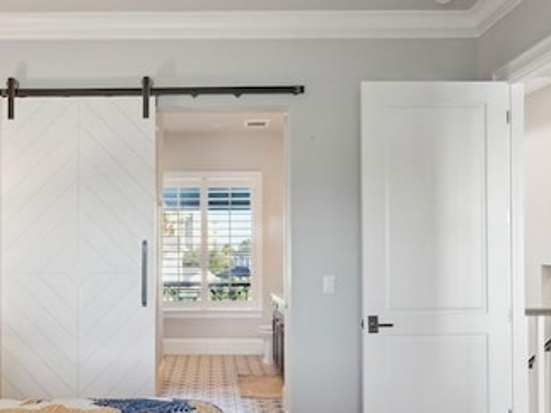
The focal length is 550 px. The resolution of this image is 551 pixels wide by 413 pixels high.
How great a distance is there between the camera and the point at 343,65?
3.74m

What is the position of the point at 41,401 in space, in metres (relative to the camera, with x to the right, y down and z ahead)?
(-0.95, 0.80, 2.07)

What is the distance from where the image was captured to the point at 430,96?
136 inches

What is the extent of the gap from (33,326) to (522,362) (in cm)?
307

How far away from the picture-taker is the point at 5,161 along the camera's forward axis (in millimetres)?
3410

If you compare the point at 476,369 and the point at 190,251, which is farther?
the point at 190,251

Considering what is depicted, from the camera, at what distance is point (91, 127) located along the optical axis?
3489 millimetres

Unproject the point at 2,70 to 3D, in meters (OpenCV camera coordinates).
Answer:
(-1.80, -0.89, 3.46)

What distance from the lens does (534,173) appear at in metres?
5.28

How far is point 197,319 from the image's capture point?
6918mm

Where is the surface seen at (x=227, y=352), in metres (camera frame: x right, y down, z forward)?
(-0.63, 1.88, 6.87)

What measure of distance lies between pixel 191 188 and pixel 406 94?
161 inches

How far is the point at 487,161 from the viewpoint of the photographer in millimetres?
3464

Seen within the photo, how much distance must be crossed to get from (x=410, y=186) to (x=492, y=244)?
593 mm

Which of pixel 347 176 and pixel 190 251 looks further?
pixel 190 251

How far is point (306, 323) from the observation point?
11.7ft

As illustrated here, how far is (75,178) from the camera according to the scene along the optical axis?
11.3ft

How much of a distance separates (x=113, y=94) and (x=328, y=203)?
5.17ft

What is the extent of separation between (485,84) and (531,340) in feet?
6.64

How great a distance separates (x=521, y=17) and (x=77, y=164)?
9.04 feet
